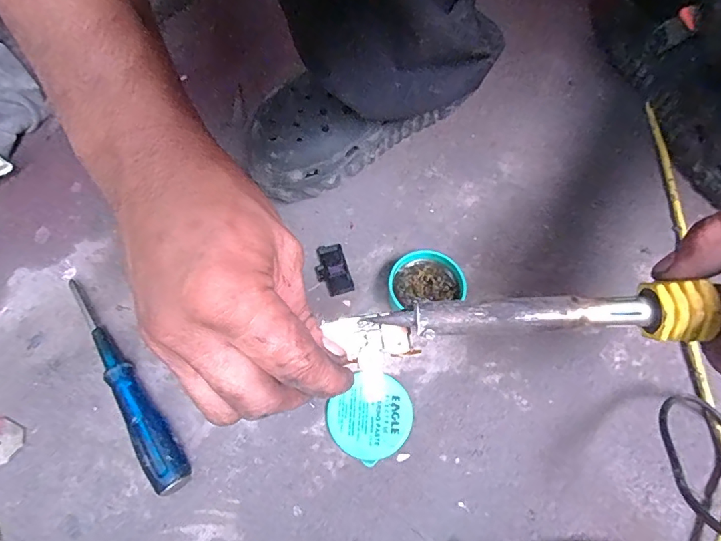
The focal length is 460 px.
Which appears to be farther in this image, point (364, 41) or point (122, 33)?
point (364, 41)

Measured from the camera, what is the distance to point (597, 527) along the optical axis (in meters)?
0.321

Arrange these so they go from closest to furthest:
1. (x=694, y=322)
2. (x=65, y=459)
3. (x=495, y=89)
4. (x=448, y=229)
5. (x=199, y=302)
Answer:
(x=199, y=302)
(x=694, y=322)
(x=65, y=459)
(x=448, y=229)
(x=495, y=89)

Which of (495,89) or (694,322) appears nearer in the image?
(694,322)

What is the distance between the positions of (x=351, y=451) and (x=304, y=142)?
254mm

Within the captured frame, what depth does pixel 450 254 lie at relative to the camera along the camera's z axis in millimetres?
413

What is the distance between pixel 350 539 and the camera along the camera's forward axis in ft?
1.049

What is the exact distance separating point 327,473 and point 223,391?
18.5cm

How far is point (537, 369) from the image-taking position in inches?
14.52

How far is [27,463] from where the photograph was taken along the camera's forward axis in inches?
13.42

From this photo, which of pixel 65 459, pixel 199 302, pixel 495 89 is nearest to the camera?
pixel 199 302

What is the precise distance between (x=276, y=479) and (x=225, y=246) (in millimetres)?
230

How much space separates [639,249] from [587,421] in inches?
6.42

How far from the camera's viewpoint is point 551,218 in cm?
43.0

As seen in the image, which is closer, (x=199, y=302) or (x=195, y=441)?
(x=199, y=302)

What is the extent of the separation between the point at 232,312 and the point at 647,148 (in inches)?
18.12

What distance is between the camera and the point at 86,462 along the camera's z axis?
342 mm

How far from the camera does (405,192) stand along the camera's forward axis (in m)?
0.442

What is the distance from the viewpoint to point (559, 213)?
17.04 inches

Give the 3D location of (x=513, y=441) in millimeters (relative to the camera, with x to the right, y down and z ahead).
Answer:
(112, 127, 344)

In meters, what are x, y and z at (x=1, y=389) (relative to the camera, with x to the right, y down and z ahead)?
(-0.287, 0.094, 0.362)

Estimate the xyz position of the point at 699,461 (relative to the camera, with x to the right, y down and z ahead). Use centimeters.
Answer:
(24.5, 13.8, 34.0)

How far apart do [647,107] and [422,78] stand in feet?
0.817
